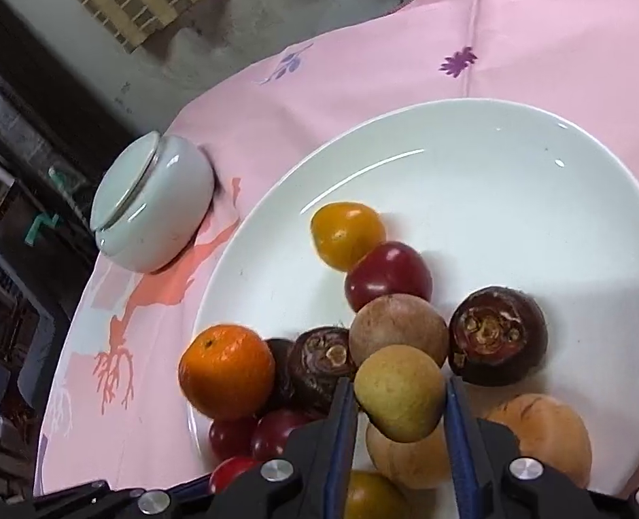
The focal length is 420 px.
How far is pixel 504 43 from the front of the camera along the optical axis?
0.252m

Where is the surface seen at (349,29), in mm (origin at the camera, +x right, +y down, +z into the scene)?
(21, -252, 410)

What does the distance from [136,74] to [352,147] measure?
3.879ft

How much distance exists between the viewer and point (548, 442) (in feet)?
0.346

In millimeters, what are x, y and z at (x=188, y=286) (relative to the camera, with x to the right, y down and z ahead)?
(-108, 20, 331)

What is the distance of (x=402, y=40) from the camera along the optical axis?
1.098 ft

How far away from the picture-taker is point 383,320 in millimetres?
157

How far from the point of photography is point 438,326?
6.08 inches

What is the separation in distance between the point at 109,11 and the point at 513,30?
1021 mm

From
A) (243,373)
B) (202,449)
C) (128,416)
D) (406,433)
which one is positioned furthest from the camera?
(128,416)

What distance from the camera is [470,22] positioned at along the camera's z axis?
0.282 meters

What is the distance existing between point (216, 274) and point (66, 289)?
6.060 feet

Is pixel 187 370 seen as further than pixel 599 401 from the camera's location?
Yes

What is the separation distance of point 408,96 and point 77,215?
1.517 metres

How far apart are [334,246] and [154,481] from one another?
0.220 metres

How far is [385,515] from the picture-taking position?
0.421 feet

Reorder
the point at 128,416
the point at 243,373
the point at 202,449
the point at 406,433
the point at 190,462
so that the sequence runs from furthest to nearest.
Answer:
the point at 128,416, the point at 190,462, the point at 202,449, the point at 243,373, the point at 406,433

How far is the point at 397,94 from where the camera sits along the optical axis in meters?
0.291

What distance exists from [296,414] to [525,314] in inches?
4.17

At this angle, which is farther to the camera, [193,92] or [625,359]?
[193,92]

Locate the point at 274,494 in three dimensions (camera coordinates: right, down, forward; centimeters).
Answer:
(-1.1, 4.5, 7.3)

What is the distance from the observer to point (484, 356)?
0.481 feet

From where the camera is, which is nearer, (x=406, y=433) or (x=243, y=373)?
(x=406, y=433)
